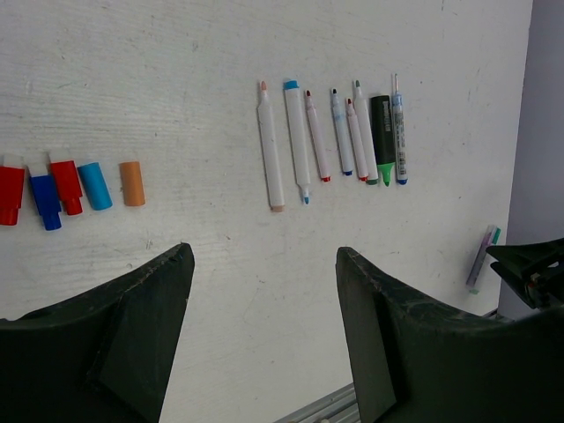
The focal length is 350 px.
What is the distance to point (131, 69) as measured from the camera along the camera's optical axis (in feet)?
0.765

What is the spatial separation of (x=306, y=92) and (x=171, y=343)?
10.38 inches

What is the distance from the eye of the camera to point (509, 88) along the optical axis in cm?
56.9

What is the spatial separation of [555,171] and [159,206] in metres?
0.696

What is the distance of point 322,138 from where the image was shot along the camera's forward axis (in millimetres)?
340

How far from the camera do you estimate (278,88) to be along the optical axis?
0.304 m

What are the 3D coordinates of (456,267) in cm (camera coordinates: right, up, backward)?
(28.5, -8.3, -54.0)

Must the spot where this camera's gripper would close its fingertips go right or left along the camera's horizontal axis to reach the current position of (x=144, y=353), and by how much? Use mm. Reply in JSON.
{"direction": "left", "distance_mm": 32}

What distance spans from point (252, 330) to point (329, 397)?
15.6 cm

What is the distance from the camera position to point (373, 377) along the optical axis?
0.303 feet

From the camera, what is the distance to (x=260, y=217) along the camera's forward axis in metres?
0.311

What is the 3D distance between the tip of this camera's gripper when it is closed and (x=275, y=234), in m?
0.174

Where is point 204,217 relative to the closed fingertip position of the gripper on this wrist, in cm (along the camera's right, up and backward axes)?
(-5.2, 1.5, -13.0)

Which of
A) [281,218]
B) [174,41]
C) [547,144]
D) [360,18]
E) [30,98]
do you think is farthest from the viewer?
[547,144]

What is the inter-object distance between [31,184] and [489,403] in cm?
24.3

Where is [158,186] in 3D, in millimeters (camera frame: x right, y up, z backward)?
(-86, 21, -255)

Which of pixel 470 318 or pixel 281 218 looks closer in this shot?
pixel 470 318

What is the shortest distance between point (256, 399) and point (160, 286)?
0.277m

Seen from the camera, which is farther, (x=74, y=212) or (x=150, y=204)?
(x=150, y=204)

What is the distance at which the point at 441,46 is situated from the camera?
1.440 ft

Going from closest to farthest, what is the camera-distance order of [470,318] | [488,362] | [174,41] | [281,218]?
[488,362] < [470,318] < [174,41] < [281,218]

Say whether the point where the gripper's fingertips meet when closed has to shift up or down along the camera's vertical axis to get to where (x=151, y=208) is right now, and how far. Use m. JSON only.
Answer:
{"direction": "up", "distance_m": 0.021}

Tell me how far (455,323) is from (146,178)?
0.749ft

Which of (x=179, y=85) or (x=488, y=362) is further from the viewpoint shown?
(x=179, y=85)

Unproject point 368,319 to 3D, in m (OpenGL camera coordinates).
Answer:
(0.026, -0.029, -0.096)

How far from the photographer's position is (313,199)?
0.346m

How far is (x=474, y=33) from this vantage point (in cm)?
48.3
